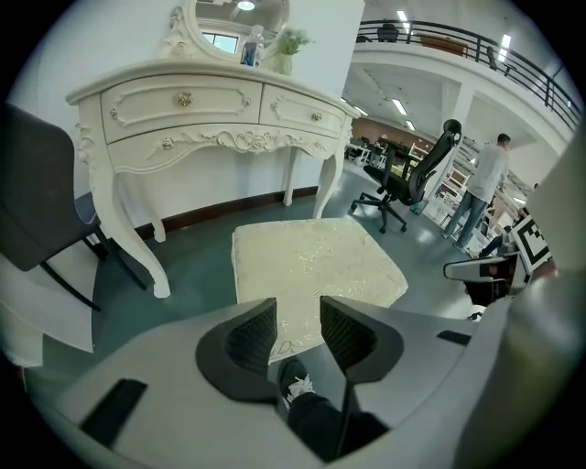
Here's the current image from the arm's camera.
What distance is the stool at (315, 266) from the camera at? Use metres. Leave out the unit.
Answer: 0.247
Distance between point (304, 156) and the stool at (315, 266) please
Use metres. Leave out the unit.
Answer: 1.040
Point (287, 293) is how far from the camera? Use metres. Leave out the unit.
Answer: 0.201
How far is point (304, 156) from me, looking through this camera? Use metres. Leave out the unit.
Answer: 1.029
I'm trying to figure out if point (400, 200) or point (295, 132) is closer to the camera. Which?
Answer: point (295, 132)
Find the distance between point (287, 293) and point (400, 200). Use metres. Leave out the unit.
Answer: 1.338
